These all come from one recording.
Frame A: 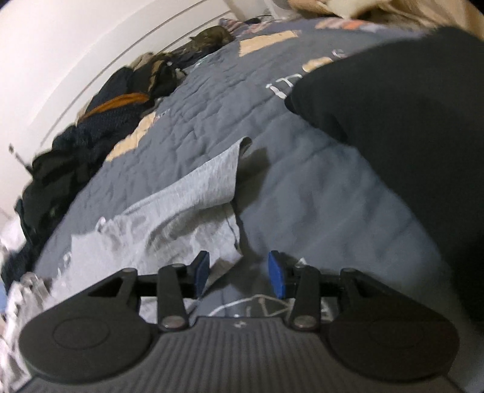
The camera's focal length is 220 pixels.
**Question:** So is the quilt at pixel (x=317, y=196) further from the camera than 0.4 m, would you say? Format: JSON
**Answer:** {"result": false}

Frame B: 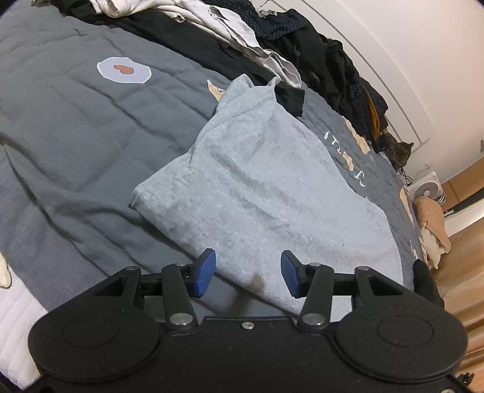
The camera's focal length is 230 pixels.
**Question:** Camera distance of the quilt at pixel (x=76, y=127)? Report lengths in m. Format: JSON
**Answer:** {"result_m": 0.144}

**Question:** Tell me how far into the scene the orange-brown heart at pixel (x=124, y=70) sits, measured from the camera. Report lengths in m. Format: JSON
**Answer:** {"result_m": 0.205}

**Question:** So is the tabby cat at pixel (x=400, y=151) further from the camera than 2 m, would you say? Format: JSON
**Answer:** {"result": false}

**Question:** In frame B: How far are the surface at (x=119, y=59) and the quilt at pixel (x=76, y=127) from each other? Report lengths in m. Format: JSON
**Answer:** {"result_m": 0.130}

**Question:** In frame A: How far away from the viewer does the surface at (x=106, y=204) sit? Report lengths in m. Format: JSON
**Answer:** {"result_m": 0.399}

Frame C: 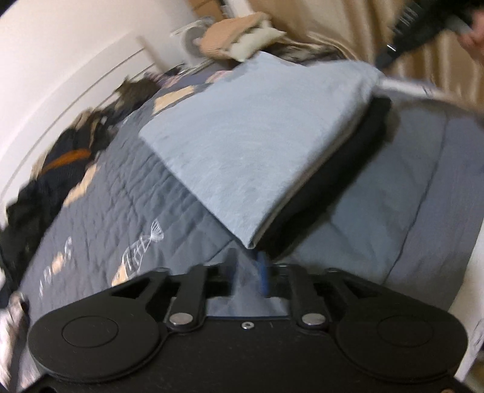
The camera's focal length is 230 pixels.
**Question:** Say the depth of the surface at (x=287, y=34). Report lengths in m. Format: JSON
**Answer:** {"result_m": 1.067}

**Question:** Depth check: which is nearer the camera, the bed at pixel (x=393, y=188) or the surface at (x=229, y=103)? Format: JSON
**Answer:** {"result": "bed at pixel (x=393, y=188)"}

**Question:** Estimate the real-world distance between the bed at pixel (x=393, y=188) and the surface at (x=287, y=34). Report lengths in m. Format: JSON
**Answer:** {"result_m": 1.297}

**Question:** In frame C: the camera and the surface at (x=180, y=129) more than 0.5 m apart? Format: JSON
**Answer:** {"result": false}

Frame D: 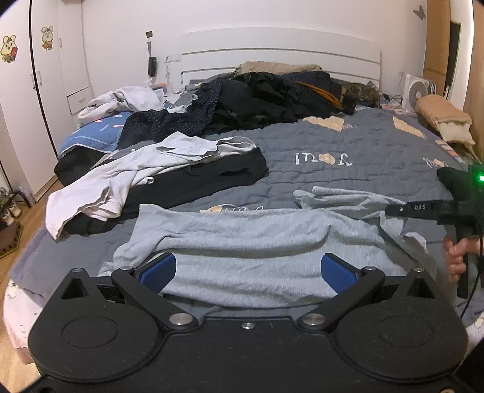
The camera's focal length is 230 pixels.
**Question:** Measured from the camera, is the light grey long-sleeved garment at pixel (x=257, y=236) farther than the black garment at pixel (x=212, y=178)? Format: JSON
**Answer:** {"result": false}

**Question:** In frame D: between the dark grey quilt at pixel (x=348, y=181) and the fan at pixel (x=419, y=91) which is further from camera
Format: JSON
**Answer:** {"result": "fan"}

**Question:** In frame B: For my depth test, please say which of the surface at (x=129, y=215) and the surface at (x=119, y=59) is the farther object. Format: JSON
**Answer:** {"result": "surface at (x=119, y=59)"}

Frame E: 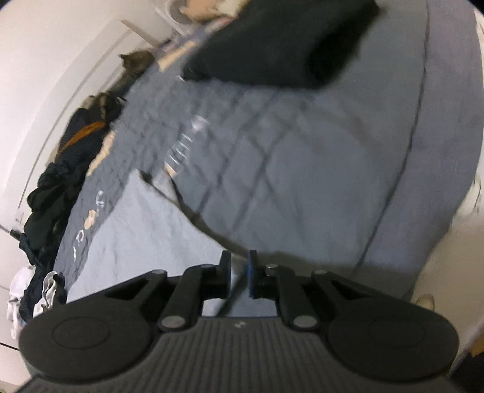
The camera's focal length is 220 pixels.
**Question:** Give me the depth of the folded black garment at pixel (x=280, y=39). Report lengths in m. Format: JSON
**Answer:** {"result_m": 0.205}

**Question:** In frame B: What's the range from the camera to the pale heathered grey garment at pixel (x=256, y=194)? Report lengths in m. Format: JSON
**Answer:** {"result_m": 0.248}

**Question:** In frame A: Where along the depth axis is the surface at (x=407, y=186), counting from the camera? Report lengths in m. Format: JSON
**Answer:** {"result_m": 0.110}

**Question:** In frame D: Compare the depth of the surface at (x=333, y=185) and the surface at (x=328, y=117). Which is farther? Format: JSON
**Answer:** {"result": "surface at (x=328, y=117)"}

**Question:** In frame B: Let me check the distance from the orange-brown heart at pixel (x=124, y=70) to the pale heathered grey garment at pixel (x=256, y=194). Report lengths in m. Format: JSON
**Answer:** {"result_m": 0.218}

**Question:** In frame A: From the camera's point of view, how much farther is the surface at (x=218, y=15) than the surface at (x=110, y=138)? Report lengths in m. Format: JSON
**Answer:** {"result_m": 0.453}

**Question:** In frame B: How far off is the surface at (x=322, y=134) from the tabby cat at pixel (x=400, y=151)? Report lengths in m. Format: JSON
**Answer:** {"result_m": 1.178}

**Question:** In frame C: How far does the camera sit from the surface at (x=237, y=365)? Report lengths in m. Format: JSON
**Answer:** {"result_m": 0.045}

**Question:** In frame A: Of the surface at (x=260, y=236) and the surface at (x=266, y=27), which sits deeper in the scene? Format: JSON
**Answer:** {"result": "surface at (x=266, y=27)"}

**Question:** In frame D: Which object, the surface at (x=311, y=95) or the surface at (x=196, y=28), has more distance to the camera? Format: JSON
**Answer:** {"result": "surface at (x=196, y=28)"}

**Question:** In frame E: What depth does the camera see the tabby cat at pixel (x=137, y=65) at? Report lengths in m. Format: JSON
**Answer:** {"result_m": 1.058}

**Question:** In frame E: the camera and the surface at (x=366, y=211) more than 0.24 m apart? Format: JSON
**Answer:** {"result": false}

